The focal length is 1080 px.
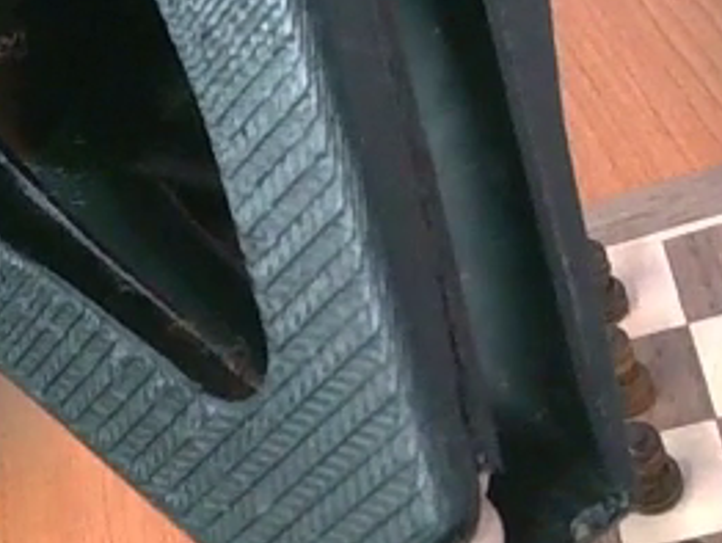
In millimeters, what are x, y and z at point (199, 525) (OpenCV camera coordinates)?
(-11, 17, 72)

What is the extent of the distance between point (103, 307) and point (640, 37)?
0.363 metres

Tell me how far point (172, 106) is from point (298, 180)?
0.152 ft

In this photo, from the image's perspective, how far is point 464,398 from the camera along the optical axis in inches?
2.65

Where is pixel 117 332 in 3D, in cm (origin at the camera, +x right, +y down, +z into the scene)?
(-1.7, 0.4, 7.4)

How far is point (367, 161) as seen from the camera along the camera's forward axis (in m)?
0.065

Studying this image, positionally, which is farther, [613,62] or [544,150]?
[613,62]

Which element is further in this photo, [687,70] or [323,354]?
[687,70]

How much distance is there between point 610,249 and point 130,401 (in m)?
0.261

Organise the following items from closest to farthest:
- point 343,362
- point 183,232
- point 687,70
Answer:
point 343,362 < point 183,232 < point 687,70

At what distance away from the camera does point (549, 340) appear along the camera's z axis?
0.261 ft

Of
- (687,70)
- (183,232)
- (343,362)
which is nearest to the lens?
(343,362)

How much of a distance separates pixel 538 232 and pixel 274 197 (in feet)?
0.078

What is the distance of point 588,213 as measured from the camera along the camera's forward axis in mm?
330

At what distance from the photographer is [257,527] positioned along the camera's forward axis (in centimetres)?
6.9

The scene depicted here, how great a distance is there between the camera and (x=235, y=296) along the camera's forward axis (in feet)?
0.307

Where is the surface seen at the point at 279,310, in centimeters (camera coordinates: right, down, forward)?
(-0.5, 0.2, 6.7)

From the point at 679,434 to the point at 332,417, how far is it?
22.8 cm

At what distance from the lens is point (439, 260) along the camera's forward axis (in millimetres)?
68

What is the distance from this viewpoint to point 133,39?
10.7cm

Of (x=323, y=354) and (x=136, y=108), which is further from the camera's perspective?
(x=136, y=108)

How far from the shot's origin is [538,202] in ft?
0.268

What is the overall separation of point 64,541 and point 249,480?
1.026ft
